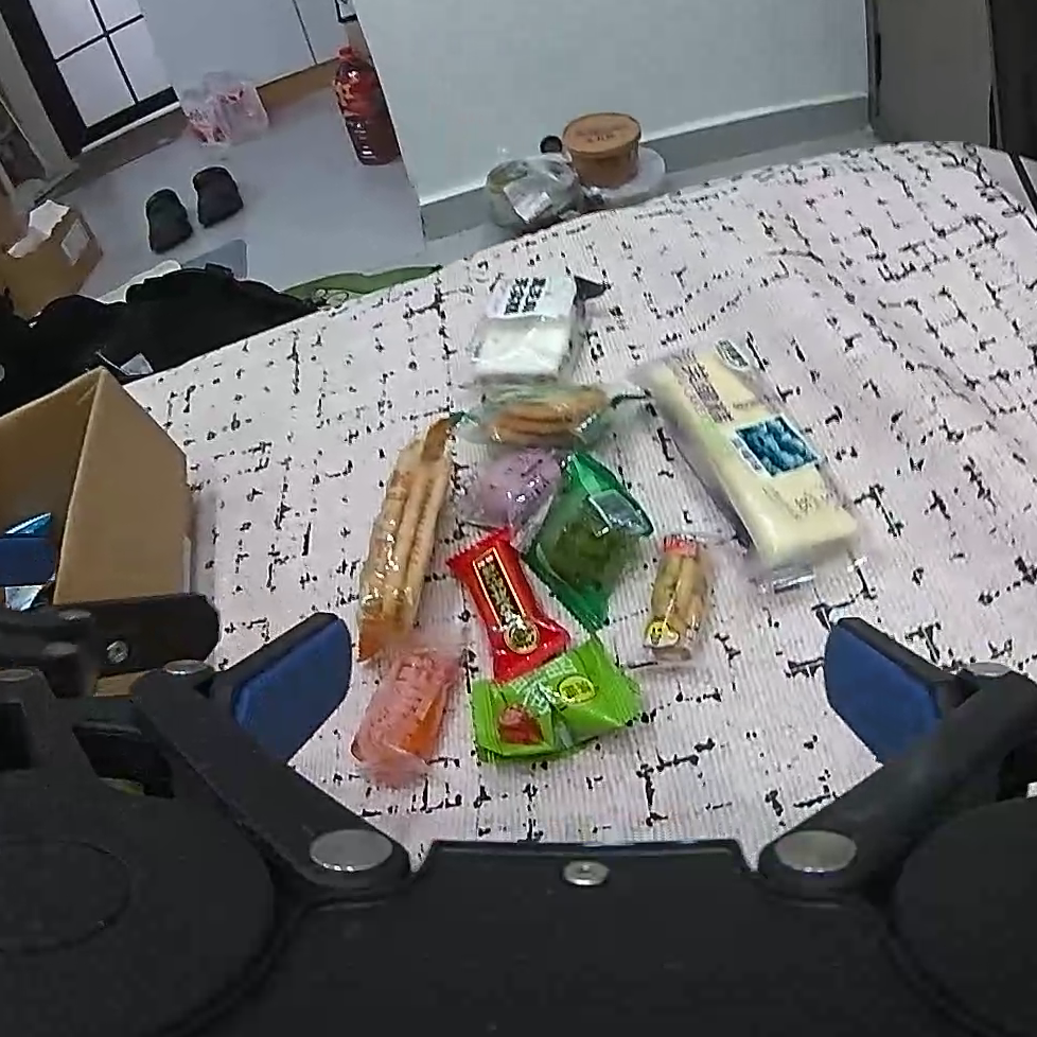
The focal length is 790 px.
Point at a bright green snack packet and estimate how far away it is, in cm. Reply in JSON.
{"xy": [591, 535], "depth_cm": 30.1}
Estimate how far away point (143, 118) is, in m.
2.630
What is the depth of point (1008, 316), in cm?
35.8
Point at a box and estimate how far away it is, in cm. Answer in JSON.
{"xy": [60, 248], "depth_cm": 163.3}
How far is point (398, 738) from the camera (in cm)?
27.7
